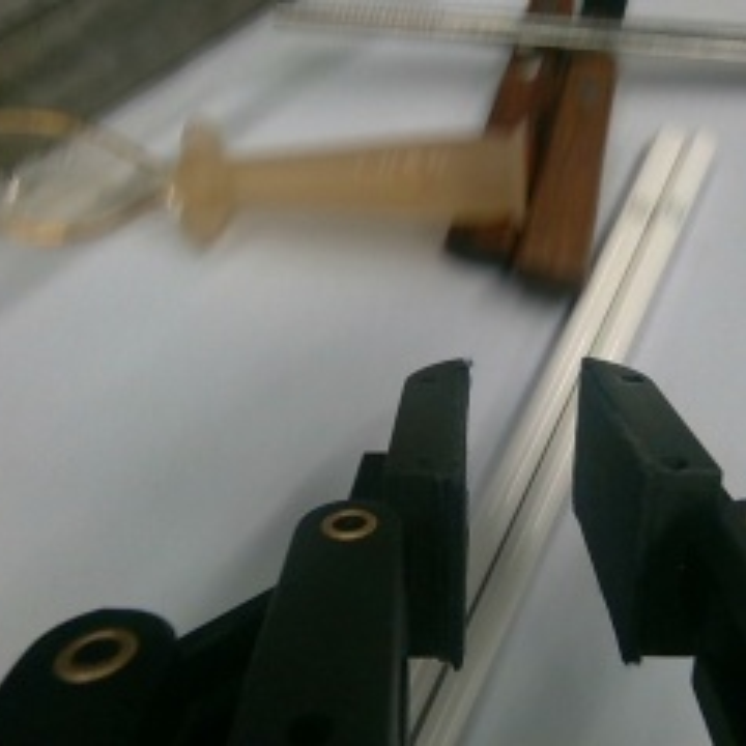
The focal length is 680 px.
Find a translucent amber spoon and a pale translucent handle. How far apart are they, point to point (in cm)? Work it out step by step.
Translucent amber spoon: at (45, 175), depth ≈ 16.6 cm
Pale translucent handle: at (452, 178), depth ≈ 14.3 cm
Gap in the image plane ≈ 10.1 cm
Depth gap = 16.6 - 14.3 = 2.3 cm
Total distance = √(gap in the image plane² + depth gap²) = √(10.1² + 2.3²) = 10.4 cm
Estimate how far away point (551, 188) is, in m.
0.157
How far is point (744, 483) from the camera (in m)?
0.139
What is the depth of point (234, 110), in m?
0.182
